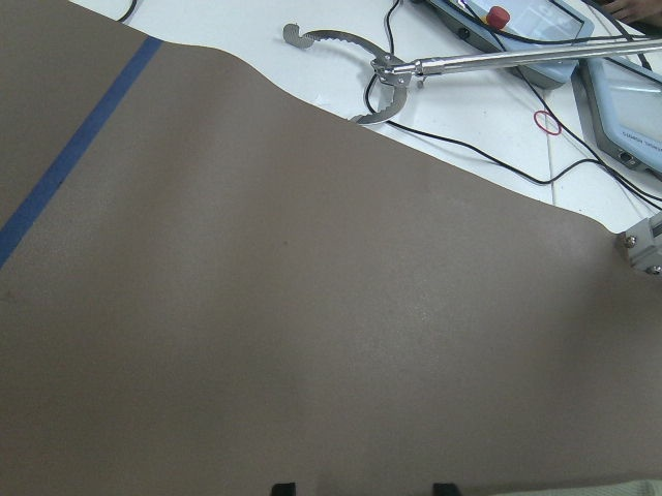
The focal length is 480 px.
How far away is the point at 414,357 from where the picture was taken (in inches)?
10.16

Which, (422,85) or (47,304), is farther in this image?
(422,85)

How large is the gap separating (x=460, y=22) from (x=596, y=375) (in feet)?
1.660

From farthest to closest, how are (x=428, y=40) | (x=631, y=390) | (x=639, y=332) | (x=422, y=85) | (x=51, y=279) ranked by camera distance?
(x=428, y=40)
(x=422, y=85)
(x=639, y=332)
(x=631, y=390)
(x=51, y=279)

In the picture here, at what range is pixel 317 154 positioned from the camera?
1.016ft

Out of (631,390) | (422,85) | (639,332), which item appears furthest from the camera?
(422,85)

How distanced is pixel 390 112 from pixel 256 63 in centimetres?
14.7

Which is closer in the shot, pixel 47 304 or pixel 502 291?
pixel 47 304

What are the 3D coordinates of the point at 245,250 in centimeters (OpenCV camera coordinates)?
(-4.6, 0.0, 25.7)

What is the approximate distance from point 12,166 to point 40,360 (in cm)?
10.1

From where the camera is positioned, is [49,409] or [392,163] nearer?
[49,409]

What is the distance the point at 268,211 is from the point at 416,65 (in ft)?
1.136

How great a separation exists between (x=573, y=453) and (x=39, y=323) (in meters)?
0.274

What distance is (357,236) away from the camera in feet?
0.943

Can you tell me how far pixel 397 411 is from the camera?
23.8 centimetres

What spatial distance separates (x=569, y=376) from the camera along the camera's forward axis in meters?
0.288

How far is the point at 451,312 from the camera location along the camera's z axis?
0.926ft

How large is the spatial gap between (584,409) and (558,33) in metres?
0.620

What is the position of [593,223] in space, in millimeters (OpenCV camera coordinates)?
(200, -21, 367)

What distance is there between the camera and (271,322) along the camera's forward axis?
0.241 metres

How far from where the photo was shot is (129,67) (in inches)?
11.53

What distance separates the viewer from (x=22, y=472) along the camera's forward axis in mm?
177

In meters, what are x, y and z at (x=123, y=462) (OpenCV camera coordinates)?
(-0.082, 0.084, 0.190)
